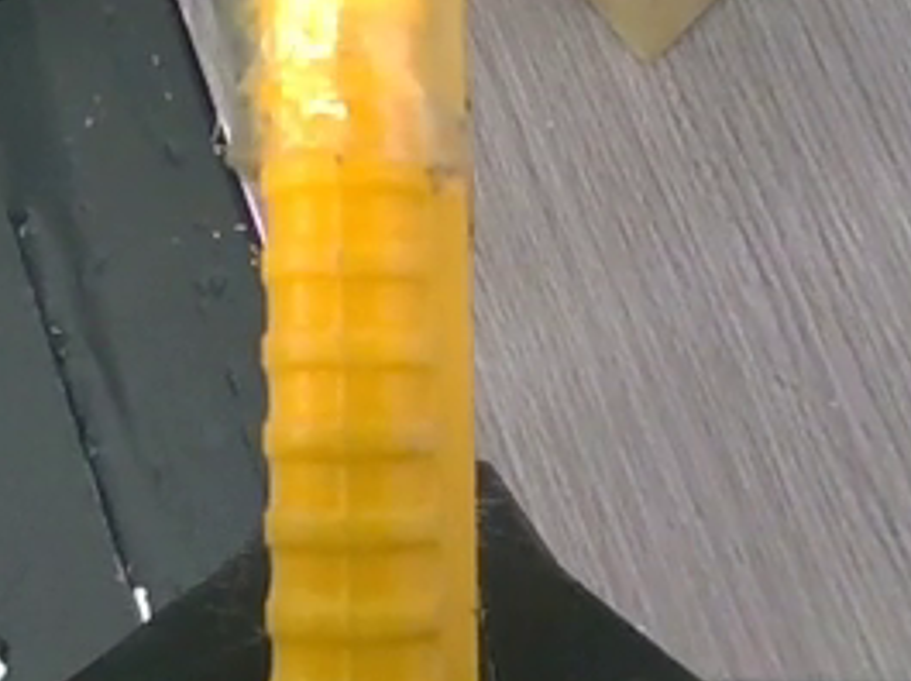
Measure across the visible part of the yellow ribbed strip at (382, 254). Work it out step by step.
True span ≈ 1.1 cm
Endpoints: (261, 258), (470, 252)
Apparent span = √((470 - 261)² + (258 - 252)²) = 209 px
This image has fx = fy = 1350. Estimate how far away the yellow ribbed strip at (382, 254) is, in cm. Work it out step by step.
Distance from the camera = focal length · true span / apparent span = 1350 · 1.1 / 209 = 7.1 cm
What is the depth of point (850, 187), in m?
0.353
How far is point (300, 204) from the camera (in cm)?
6.6
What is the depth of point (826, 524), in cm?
34.2
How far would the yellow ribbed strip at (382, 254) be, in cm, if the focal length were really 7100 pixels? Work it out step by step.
Distance from the camera = focal length · true span / apparent span = 7100 · 1.1 / 209 = 37.4 cm
